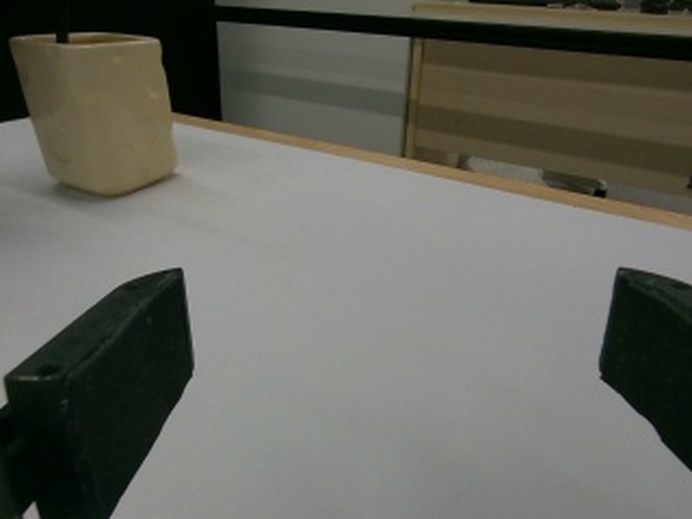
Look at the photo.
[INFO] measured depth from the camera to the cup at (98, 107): 333 millimetres
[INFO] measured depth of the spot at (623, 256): 309 millimetres
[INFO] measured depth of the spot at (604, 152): 1299 millimetres
